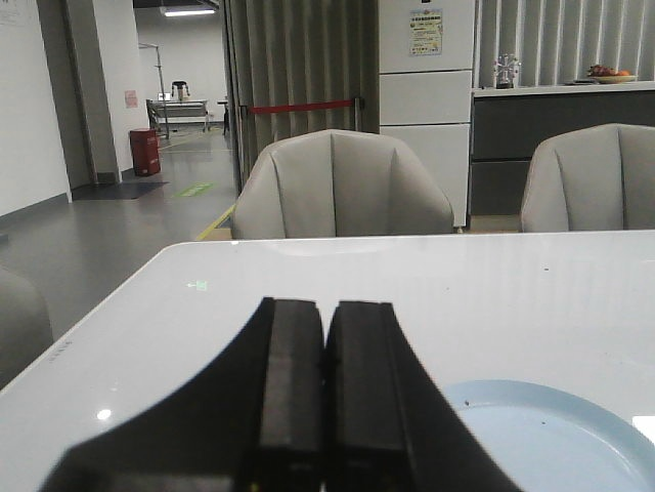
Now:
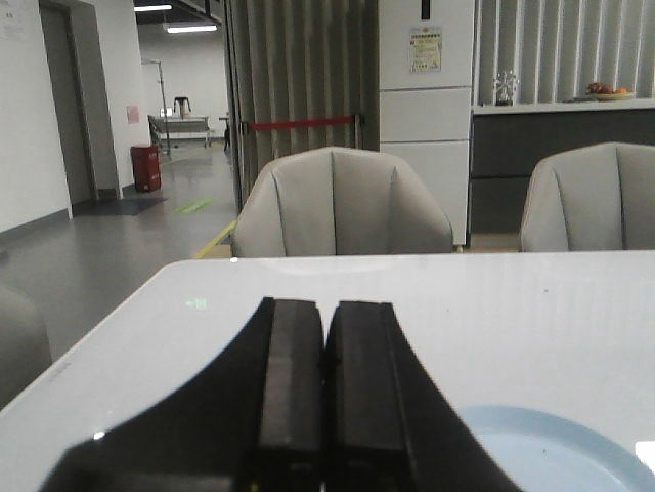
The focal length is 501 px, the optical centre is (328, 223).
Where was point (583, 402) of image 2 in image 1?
[582, 377]
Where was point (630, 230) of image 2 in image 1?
[631, 210]
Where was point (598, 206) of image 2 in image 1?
[598, 187]
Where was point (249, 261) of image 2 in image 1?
[249, 243]
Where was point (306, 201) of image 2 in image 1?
[306, 183]
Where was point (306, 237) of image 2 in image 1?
[306, 219]
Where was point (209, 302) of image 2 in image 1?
[209, 283]
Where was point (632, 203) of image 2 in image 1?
[633, 184]
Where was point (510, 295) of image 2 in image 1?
[510, 275]
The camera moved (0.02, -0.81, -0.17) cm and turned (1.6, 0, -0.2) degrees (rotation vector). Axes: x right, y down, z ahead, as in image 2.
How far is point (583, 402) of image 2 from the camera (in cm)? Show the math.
Match in image 1: (582, 377)
Lens distortion: small
Without the rotation = (582, 377) rotated by (-1.6, 0, 0.2) degrees = (584, 393)
Shift in y = 393 - 402 = -9 px, too small to triangulate
Estimated depth ≈ 46.5 cm
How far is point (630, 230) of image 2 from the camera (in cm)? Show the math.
Match in image 1: (631, 210)
Lens distortion: small
Without the rotation = (631, 210) rotated by (-1.6, 0, 0.2) degrees = (631, 225)
Shift in y = 225 - 230 = -5 px, too small to triangulate
Estimated depth ≈ 106.5 cm
